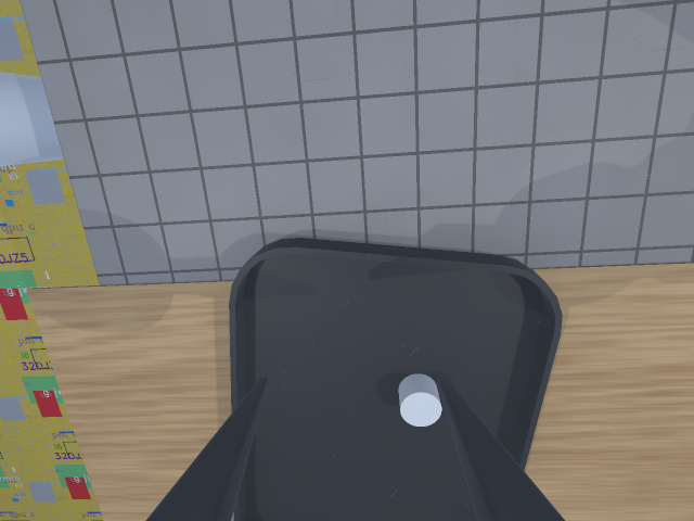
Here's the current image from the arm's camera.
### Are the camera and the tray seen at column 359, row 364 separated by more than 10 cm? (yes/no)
Yes.

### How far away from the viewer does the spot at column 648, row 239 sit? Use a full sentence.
From where the picture was taken, the spot at column 648, row 239 is about 25.3 cm away.

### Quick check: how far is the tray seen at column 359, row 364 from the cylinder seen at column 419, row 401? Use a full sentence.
Taking depth into account, the tray seen at column 359, row 364 and the cylinder seen at column 419, row 401 are 4.7 cm apart.

